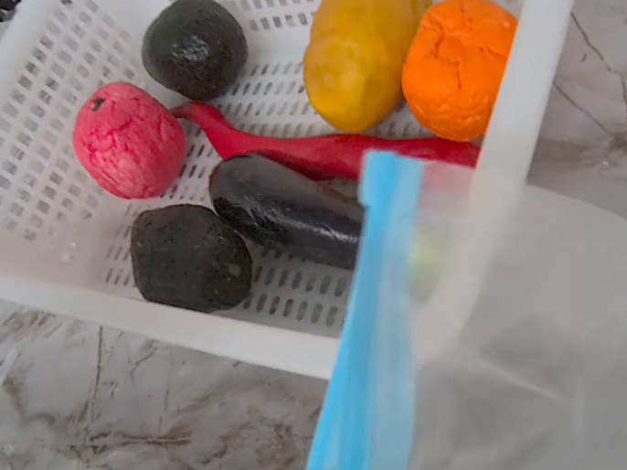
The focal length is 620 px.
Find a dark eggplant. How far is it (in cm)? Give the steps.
Pixel: (270, 201)
Edges: (269, 247), (304, 177)
Span in pixels = √((304 − 269)² + (247 − 177)²) = 78 px
Actual span ≈ 3.9 cm
Depth = focal length × actual span ÷ span in pixels = 620 × 3.9 ÷ 78 = 31.0 cm
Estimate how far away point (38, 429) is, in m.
0.408
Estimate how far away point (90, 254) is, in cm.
44.6
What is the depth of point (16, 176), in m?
0.402
